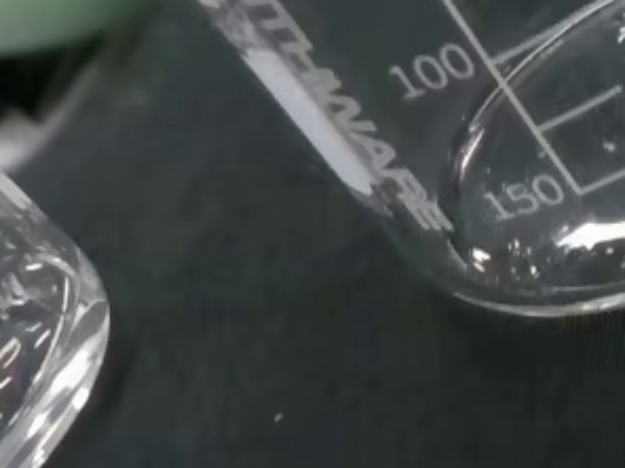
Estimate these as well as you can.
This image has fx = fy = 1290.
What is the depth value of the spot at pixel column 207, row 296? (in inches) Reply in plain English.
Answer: The spot at pixel column 207, row 296 sits 8 in from the camera.
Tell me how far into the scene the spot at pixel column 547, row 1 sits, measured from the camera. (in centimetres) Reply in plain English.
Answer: The spot at pixel column 547, row 1 is at a depth of 13 cm.
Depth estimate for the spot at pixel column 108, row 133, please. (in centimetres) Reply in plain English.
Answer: Measured from the camera, the spot at pixel column 108, row 133 is 26 cm away.
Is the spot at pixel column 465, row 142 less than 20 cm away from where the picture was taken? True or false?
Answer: true
